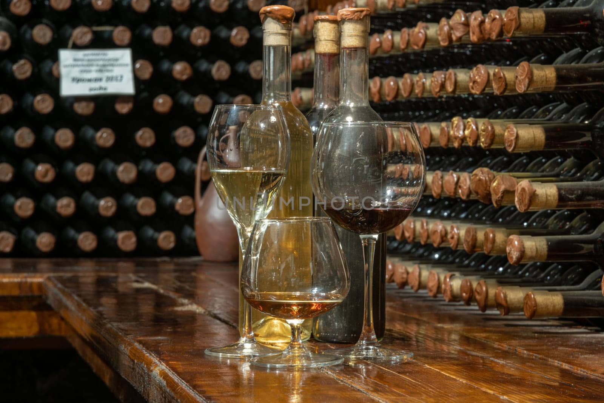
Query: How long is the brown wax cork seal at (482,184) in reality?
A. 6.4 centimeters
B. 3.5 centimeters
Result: B
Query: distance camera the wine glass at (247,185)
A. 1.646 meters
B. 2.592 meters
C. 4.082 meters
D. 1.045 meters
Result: D
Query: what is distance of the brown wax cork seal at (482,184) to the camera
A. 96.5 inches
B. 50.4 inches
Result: B
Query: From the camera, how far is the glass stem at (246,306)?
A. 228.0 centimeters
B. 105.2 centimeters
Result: B
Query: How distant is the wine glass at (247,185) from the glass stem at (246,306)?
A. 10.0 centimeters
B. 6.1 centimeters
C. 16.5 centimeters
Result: A
